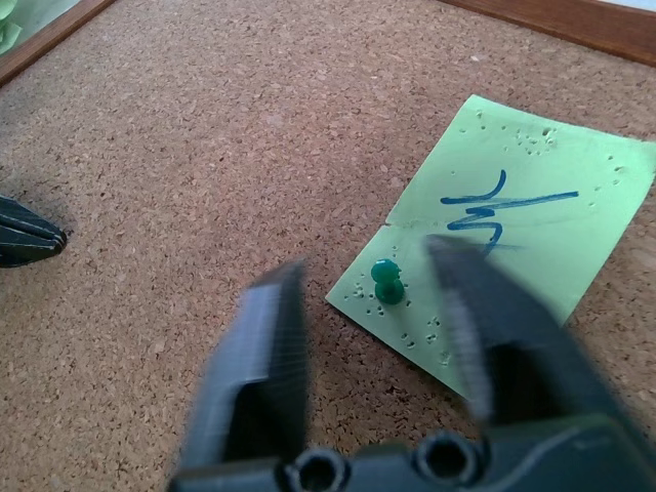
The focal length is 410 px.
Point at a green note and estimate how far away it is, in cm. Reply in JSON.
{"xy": [513, 227], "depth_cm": 11.4}
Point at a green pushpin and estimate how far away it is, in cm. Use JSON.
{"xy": [386, 282], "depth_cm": 10.4}
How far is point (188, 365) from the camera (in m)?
0.113
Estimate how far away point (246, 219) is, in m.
0.131
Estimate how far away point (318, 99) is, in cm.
14.9
